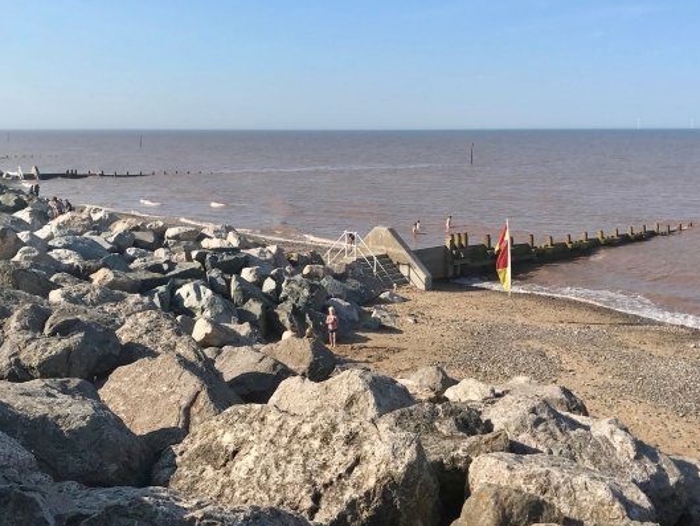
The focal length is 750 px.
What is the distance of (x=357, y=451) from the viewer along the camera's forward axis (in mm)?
5057

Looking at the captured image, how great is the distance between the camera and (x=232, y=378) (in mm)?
8539

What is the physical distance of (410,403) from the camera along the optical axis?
720 centimetres

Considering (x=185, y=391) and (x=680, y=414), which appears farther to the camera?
(x=680, y=414)

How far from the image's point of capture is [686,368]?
1634 centimetres

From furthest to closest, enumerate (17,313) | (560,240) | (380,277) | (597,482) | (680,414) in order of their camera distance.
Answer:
(560,240) → (380,277) → (680,414) → (17,313) → (597,482)

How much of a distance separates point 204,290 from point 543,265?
1821 centimetres

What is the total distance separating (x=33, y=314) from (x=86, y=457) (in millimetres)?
3897

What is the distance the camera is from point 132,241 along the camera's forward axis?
20174 mm

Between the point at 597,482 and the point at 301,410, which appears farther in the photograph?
the point at 301,410

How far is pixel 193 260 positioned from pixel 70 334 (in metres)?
10.4

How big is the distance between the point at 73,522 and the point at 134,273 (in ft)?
39.5

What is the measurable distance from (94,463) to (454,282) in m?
21.6

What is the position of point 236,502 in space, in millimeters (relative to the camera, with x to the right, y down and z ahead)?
(-741, 1559, 4975)

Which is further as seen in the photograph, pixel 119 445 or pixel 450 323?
pixel 450 323

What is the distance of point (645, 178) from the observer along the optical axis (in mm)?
77640

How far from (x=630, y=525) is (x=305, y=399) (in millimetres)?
3074

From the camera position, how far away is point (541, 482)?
205 inches

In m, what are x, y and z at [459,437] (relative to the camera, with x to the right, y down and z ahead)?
(0.90, 1.43, 6.21)

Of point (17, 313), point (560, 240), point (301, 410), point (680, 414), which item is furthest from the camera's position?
point (560, 240)

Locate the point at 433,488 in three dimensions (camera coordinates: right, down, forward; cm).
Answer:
(56, 151, 509)

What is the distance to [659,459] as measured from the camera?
669cm

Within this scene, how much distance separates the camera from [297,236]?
3704cm
